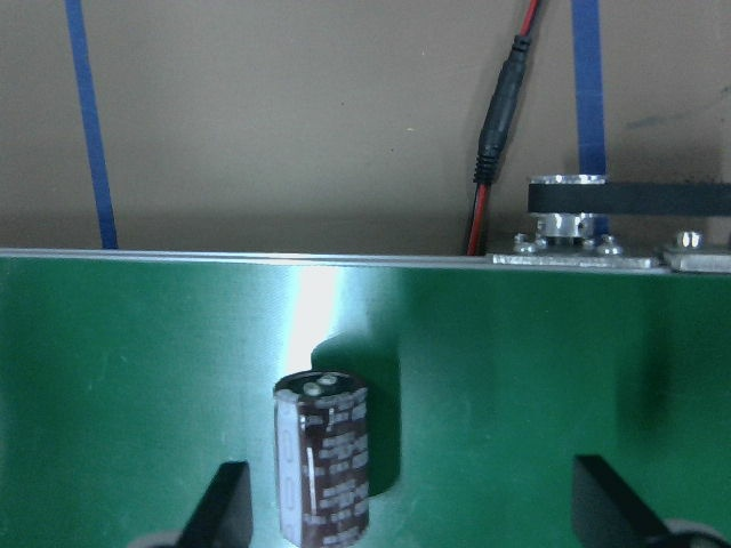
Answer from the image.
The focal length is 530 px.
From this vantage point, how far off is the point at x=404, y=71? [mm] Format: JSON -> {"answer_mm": 231}
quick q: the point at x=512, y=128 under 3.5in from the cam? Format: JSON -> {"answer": false}
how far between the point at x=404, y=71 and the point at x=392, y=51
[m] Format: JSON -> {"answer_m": 0.010}
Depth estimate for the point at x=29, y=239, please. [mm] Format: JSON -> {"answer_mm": 302}
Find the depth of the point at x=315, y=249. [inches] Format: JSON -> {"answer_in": 10.1}
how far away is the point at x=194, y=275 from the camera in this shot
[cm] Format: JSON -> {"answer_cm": 19.8}
